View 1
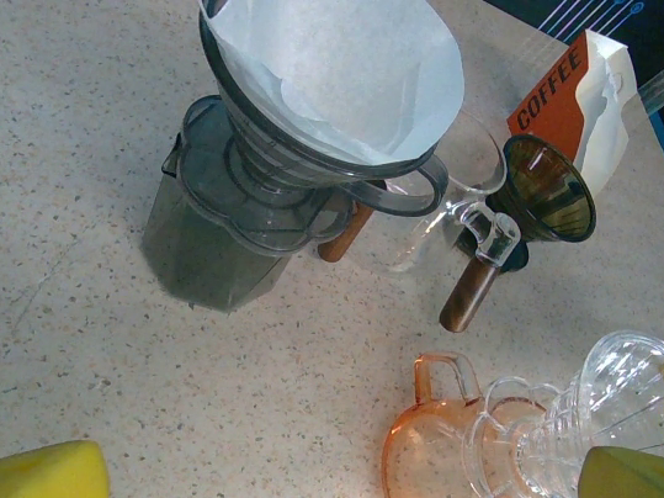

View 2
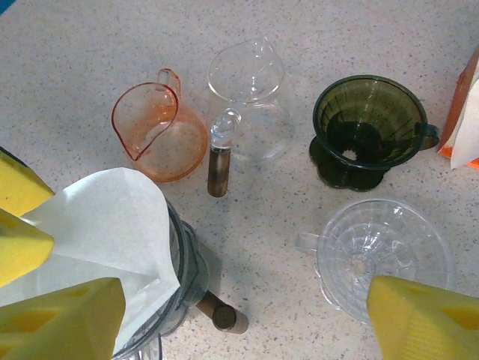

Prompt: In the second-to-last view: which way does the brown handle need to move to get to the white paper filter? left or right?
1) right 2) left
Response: 2

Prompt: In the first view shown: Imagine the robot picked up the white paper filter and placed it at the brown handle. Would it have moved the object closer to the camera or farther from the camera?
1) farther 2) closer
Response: 1

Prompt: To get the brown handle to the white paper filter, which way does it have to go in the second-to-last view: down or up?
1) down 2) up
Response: 2

